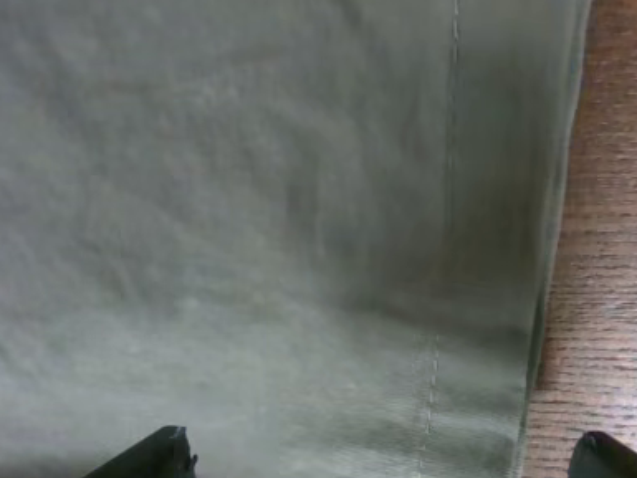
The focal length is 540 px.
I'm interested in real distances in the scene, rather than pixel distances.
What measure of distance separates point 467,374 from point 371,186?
0.045m

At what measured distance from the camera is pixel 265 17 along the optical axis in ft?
0.339

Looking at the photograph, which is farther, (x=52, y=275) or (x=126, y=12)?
(x=52, y=275)

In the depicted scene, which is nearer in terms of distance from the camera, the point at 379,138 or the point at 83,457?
the point at 379,138

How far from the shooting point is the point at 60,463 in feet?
0.527

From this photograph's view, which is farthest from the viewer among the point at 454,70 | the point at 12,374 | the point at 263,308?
the point at 12,374

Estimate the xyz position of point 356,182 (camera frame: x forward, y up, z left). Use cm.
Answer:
(10.7, 1.1, -0.8)

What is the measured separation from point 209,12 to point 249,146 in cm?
2.6

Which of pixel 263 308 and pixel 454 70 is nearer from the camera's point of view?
pixel 454 70

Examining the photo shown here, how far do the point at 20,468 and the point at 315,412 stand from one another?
0.100m

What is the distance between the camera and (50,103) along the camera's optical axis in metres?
0.125

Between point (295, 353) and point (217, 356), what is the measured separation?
0.020 m

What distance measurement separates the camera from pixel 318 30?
10.1cm

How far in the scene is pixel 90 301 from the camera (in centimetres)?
13.8

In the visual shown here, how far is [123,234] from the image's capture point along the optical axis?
0.129 m

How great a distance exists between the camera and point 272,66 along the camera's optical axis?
106 mm

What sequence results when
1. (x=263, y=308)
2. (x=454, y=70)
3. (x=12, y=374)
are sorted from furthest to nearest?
(x=12, y=374)
(x=263, y=308)
(x=454, y=70)

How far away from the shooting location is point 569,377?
0.346ft

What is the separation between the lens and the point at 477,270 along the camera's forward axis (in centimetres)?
10.2

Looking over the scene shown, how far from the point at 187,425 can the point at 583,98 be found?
0.118 metres

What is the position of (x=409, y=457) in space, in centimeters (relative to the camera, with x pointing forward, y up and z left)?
(12.1, -5.1, -2.1)

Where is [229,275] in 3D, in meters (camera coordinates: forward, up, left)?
(0.122, -0.008, 0.019)

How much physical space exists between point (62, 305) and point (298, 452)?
2.74 inches
